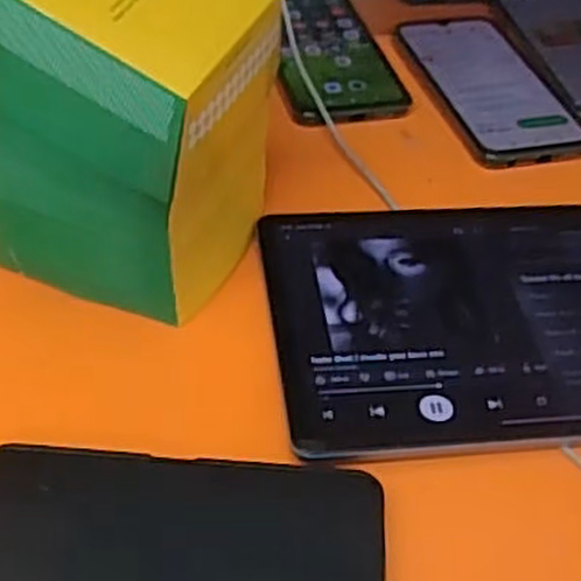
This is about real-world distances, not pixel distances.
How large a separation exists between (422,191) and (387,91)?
3.76 inches

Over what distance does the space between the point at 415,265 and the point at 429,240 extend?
23 mm

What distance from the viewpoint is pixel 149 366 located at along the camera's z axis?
16.28 inches

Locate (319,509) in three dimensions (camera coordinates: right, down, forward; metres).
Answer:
(0.012, 0.090, 0.354)

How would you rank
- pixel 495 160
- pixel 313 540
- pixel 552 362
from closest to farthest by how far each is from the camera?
1. pixel 313 540
2. pixel 552 362
3. pixel 495 160

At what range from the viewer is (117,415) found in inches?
15.17

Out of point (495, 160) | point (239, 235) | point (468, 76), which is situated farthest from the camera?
point (468, 76)

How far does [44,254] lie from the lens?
43.7 centimetres

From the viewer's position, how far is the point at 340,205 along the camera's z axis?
51.0 cm

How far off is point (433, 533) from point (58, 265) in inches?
8.81

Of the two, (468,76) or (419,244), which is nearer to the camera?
(419,244)

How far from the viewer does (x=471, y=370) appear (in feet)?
1.348

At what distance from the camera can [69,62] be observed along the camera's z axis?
357mm

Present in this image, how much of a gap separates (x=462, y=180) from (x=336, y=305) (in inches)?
5.58

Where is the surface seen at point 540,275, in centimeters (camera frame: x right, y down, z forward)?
(13.1, -0.7, 46.4)

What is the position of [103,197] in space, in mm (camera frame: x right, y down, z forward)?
(-83, -40, 396)

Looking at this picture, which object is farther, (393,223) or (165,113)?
(393,223)

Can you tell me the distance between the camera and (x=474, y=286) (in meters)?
0.455

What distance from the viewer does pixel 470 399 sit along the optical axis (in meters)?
0.399

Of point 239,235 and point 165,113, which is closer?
point 165,113

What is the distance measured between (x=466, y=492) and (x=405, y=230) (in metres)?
0.172

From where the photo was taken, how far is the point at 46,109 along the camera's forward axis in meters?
0.373

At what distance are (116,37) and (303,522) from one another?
0.673 ft
